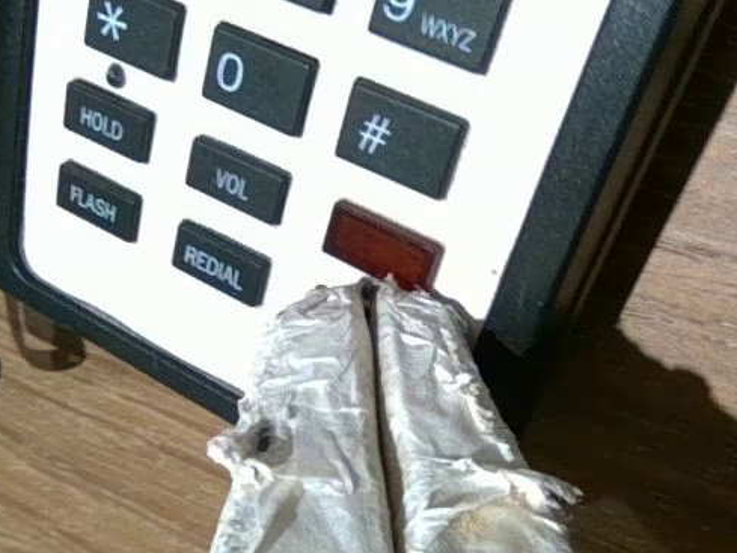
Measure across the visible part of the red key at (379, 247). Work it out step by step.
Real size ≈ 1.4 cm
Endpoints: (329, 224), (436, 274)
Size in pixels = √((436 - 329)² + (274 - 224)²) = 118 px
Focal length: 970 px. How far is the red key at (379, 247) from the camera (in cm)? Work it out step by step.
Depth = focal length × real size / size in pixels = 970 × 1.4 / 118 = 11.5 cm
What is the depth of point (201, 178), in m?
0.126
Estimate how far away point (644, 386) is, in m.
0.138
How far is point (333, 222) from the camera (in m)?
0.119
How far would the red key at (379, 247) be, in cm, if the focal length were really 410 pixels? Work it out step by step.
Depth = focal length × real size / size in pixels = 410 × 1.4 / 118 = 4.9 cm
